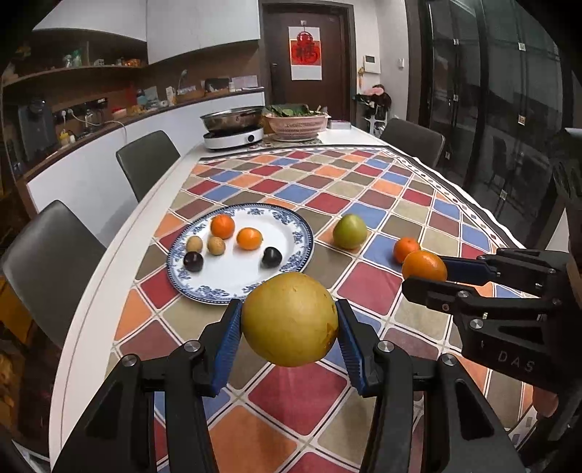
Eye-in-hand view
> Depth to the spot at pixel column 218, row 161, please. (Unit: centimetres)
Somewhere near 67.9 centimetres.
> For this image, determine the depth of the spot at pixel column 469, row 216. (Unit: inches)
14.8 inches.
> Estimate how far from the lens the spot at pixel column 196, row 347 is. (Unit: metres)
Roughly 0.075 metres.
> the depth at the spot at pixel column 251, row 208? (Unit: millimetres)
392 millimetres from the camera.
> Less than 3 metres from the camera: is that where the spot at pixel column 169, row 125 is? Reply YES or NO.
YES.
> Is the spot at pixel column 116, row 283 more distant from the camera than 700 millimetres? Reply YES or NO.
NO.
